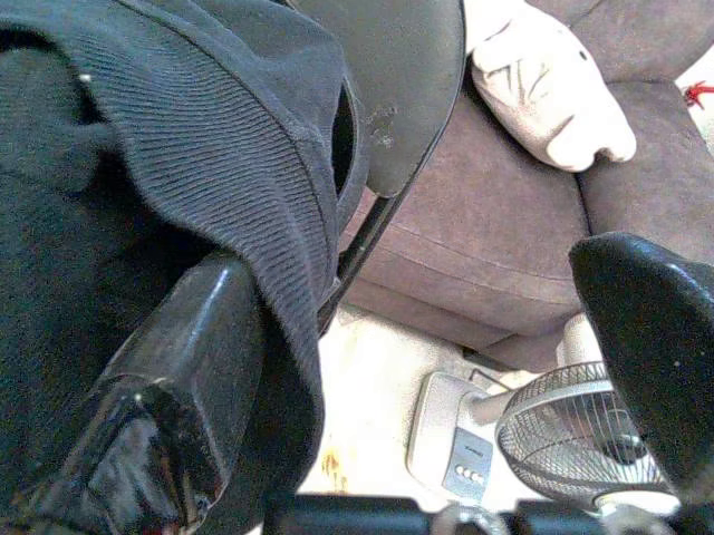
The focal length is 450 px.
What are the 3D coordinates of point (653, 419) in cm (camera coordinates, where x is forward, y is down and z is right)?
(7.7, 2.7, 5.0)

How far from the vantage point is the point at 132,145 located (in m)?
0.075

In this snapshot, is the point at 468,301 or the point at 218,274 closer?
the point at 218,274

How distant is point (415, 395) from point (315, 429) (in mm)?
899

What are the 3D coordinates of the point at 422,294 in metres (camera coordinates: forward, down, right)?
(0.781, 0.060, 0.106)

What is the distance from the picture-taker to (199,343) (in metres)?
0.062

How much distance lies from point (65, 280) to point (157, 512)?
0.046m

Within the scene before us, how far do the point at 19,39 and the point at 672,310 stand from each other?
0.117 meters

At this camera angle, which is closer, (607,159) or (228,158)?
(228,158)

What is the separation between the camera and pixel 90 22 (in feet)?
0.287

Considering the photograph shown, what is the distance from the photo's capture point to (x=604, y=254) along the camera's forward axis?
93 mm

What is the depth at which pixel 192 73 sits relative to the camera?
0.297 feet

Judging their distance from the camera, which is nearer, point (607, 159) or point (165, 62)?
point (165, 62)

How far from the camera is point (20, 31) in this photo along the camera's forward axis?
0.076 m

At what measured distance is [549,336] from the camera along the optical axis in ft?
2.732

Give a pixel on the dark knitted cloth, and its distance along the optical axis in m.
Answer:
(167, 146), 0.075 m

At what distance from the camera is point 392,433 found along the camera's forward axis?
0.883 meters

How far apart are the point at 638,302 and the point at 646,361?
0.010m
